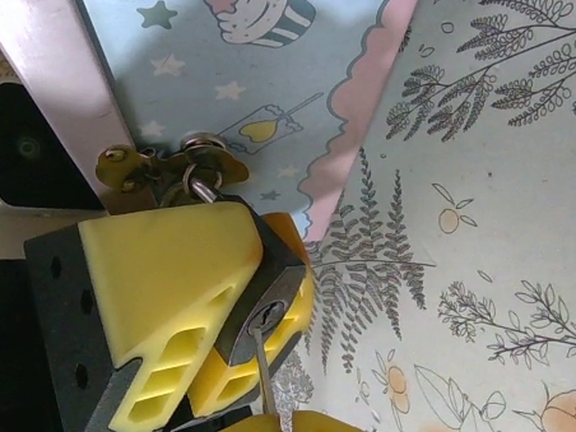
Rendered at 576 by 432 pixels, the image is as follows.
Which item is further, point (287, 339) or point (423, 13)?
point (423, 13)

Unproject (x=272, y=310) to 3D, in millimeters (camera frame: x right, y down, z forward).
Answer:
(-4, 22, 113)

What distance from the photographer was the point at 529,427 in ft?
0.43

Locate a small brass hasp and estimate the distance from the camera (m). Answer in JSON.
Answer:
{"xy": [149, 170], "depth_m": 0.123}

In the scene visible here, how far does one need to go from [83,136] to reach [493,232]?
0.359 feet

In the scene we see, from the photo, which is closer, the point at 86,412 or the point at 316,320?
the point at 86,412

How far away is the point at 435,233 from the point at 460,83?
46 mm

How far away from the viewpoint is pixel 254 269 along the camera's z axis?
10.7 cm

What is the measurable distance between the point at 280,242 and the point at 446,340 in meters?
0.08

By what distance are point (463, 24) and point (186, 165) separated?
9.0 centimetres

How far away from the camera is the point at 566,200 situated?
0.394ft

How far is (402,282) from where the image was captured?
17.9 cm

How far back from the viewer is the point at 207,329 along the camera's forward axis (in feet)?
0.36

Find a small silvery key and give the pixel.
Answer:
[265, 375]

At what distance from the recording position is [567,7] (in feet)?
0.39

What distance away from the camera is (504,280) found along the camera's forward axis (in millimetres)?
138

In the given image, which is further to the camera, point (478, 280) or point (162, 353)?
point (478, 280)

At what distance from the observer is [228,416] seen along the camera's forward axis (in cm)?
14.9

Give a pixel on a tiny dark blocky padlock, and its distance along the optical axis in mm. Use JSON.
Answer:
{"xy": [269, 288], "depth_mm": 107}

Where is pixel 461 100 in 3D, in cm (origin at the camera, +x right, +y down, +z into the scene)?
(5.1, -3.4, 15.0)

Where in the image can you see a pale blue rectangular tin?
(249, 36)
